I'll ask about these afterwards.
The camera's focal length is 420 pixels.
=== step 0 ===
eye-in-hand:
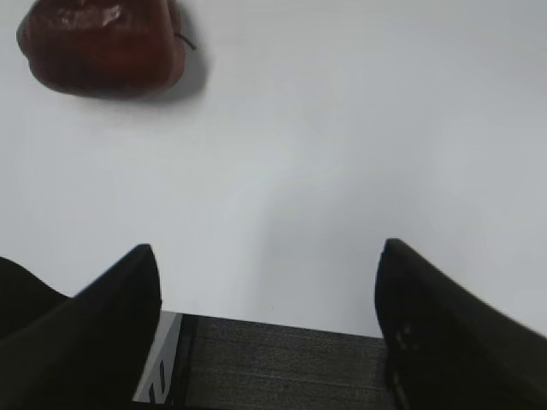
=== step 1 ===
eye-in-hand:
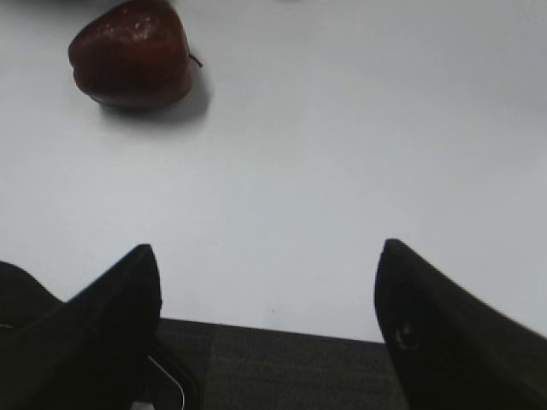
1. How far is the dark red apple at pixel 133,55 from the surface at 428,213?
Approx. 24 centimeters
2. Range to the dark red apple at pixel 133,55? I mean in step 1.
Approx. 27 centimeters
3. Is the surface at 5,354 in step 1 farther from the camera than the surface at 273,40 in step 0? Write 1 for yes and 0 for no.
0
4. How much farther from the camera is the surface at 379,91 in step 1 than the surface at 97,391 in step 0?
26 centimeters
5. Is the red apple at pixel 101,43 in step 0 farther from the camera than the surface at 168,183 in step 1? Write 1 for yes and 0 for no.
0
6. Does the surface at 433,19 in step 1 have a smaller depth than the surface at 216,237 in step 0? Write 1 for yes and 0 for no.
0
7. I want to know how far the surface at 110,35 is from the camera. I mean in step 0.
Approx. 20 centimeters
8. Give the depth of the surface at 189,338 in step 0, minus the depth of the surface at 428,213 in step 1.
73 centimeters
